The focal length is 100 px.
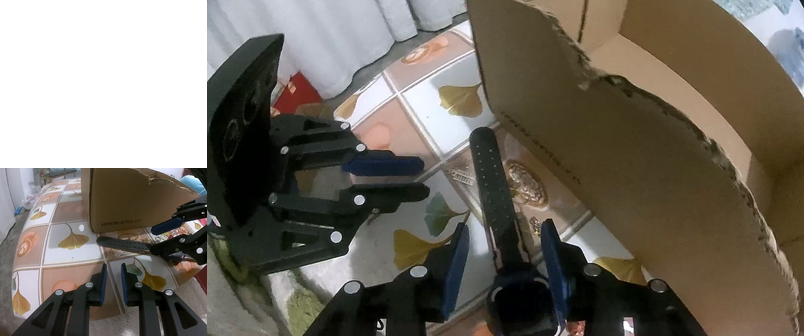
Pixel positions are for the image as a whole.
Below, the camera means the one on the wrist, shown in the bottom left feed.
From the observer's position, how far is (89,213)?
139 millimetres

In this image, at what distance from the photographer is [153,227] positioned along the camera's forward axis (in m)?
0.141

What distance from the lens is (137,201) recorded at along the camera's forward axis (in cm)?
13.3

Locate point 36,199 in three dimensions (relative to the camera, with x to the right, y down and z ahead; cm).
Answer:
(-26.6, -18.8, 27.5)

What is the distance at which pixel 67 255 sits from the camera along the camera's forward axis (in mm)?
143

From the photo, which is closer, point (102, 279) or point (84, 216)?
point (102, 279)

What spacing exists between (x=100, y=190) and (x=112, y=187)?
16 mm

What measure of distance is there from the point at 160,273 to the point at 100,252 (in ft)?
0.329

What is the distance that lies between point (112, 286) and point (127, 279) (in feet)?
0.128

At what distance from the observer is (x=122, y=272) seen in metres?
0.102

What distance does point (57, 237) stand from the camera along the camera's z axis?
162 mm

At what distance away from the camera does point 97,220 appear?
0.149 meters

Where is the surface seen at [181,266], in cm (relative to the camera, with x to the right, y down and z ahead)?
(14.3, 3.1, 13.9)

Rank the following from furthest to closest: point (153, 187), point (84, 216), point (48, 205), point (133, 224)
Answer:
point (48, 205) → point (84, 216) → point (133, 224) → point (153, 187)

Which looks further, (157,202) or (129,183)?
(157,202)

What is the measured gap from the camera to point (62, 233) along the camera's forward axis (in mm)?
168

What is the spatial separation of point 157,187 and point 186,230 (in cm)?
18.7
